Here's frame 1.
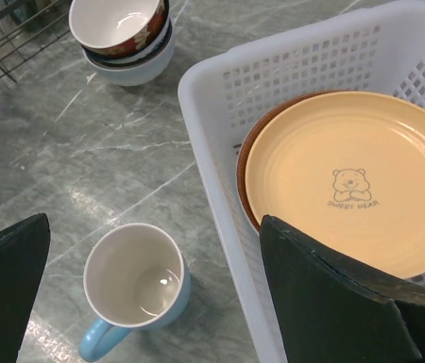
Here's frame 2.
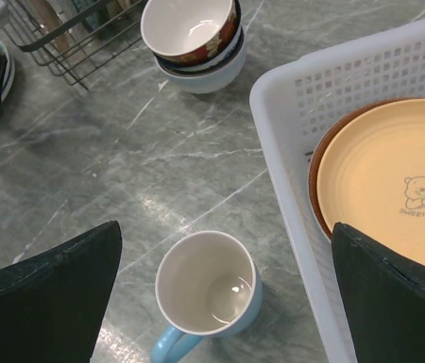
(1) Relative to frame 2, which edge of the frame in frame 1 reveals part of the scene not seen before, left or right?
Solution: right
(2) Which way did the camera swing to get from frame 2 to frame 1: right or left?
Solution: right
